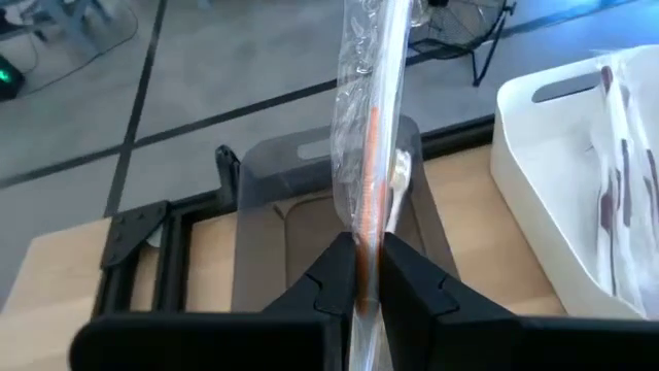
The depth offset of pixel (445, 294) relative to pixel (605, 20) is -1562mm.
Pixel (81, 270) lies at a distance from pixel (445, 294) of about 387mm.
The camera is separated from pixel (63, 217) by 1572mm.
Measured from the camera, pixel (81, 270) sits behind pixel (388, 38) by 225mm.
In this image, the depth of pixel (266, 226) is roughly 319mm.
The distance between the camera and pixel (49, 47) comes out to 2709mm.
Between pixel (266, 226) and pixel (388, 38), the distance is 243mm.
